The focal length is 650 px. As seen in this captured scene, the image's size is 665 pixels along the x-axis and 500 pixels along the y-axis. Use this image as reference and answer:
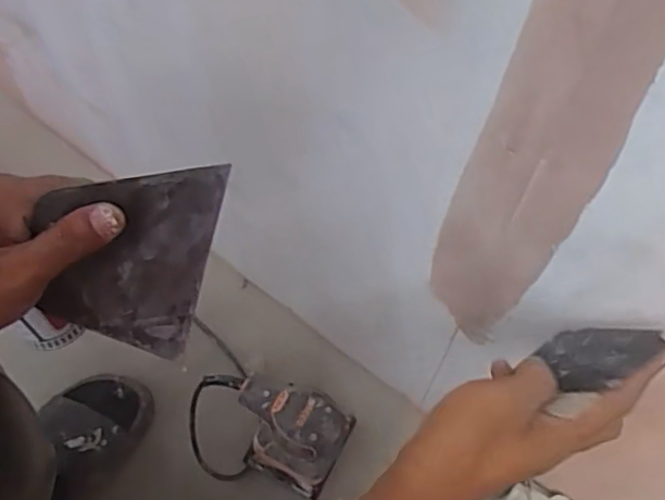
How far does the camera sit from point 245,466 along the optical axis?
807mm

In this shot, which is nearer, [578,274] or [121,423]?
[578,274]

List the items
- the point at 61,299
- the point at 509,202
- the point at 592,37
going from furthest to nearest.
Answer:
the point at 509,202
the point at 61,299
the point at 592,37

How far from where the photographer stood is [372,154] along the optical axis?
520mm

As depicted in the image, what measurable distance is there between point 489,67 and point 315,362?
59.6 centimetres

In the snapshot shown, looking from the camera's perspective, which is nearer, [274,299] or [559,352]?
[559,352]

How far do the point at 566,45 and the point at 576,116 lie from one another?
45 mm

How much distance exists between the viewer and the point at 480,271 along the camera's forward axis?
1.717 feet

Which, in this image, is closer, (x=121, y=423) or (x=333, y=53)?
(x=333, y=53)

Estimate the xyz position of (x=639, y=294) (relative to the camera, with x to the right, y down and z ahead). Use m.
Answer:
(0.198, 0.028, 0.422)

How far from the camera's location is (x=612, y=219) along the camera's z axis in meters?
0.393

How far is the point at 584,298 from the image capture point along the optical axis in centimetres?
46.3

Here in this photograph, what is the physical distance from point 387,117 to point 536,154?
4.69 inches

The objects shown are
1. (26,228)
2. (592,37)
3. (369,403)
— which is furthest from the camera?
(369,403)

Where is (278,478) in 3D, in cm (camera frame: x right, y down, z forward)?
(-6.7, 28.4, 81.2)

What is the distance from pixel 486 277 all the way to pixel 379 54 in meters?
0.203

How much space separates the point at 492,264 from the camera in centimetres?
50.5

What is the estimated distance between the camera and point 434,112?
42.4 cm

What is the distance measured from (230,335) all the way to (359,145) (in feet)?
1.470

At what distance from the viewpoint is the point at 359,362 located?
2.887ft

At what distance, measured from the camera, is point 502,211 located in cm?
44.7

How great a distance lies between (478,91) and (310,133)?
0.193m

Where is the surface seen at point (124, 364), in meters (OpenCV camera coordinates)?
(-0.283, 0.156, 0.890)
